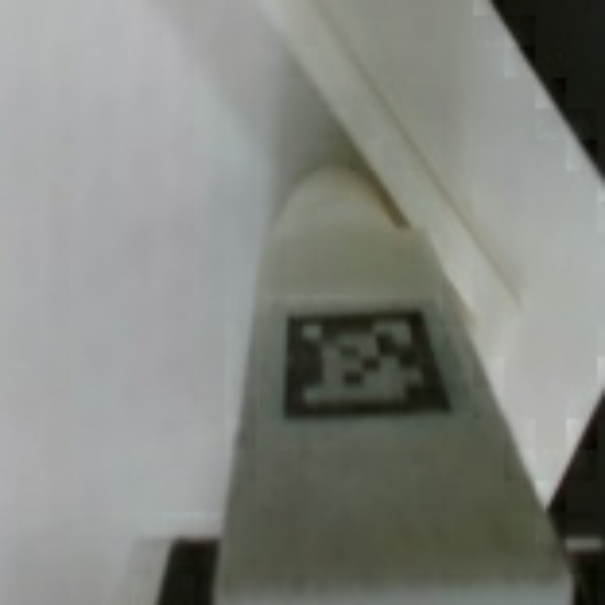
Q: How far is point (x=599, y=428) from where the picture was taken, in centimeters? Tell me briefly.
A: Point (x=599, y=428) is at a depth of 15.4 cm.
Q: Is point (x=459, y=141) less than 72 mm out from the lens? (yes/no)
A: no
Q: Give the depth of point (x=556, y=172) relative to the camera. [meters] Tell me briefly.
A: Measured from the camera, point (x=556, y=172) is 0.117 m away.
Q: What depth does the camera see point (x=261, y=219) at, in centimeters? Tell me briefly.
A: The depth of point (x=261, y=219) is 14.3 cm.
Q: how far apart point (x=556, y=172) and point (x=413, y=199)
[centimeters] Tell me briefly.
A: distance from point (x=556, y=172) to point (x=413, y=199) is roughly 2.8 cm
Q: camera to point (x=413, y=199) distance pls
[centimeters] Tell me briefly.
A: Along the camera's viewing axis, point (x=413, y=199) is 11.7 cm out.
